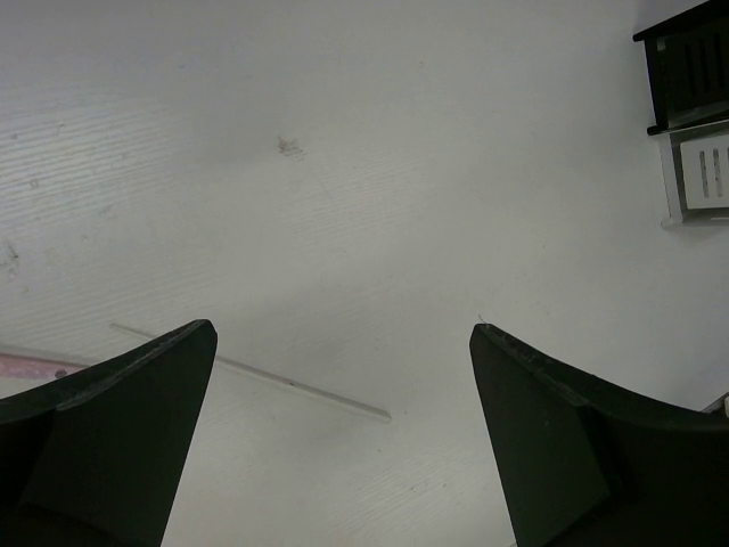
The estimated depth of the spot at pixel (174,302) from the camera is 31.4 cm.
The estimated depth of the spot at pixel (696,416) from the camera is 7.1 cm.
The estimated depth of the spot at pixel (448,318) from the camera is 40.7 cm.
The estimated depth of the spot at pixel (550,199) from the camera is 44.5 cm.
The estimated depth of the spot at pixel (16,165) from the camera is 27.2 cm.
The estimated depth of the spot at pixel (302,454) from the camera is 36.0 cm.
